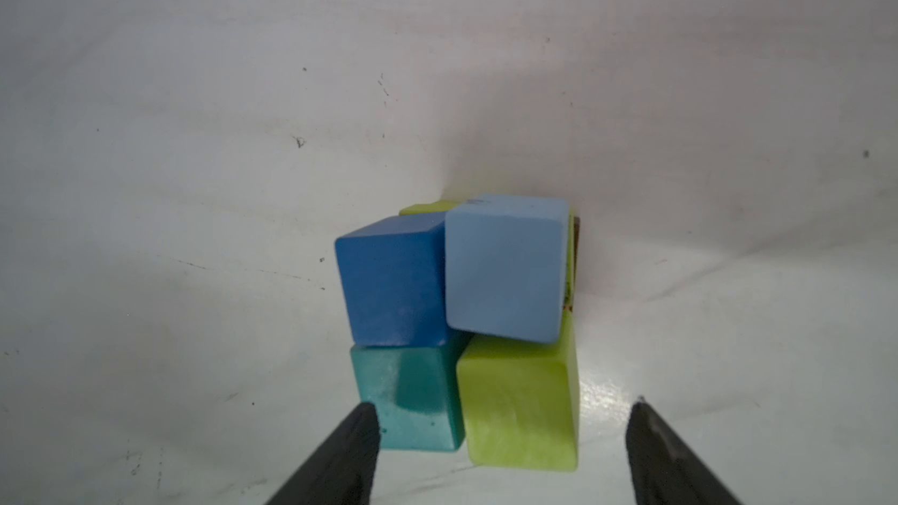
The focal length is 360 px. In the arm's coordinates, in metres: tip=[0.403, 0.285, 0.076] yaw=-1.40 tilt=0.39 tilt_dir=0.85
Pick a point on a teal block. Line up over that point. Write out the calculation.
Teal block: at (412, 396)
Spot straight below the gripper: (498, 418)
Error right in the image: about -0.026 m
Error up in the image: about 0.001 m
Image right, in the arm's axes = (cos(yaw), sin(yaw)) = (cos(-1.40), sin(-1.40)) = (0.170, -0.985)
Image up, in the arm's axes = (-sin(yaw), cos(yaw)) = (0.985, 0.170)
Move = error right * image right + error up * image up = -0.026 * (0.170, -0.985) + 0.001 * (0.985, 0.170) = (-0.003, 0.026) m
New position = tip + move = (0.403, 0.285) + (-0.003, 0.026) = (0.400, 0.311) m
Distance to move = sqrt((-0.003)^2 + 0.026^2) = 0.026 m
Lined up before moving (within 0.02 m)? 0.026 >= 0.02, so no
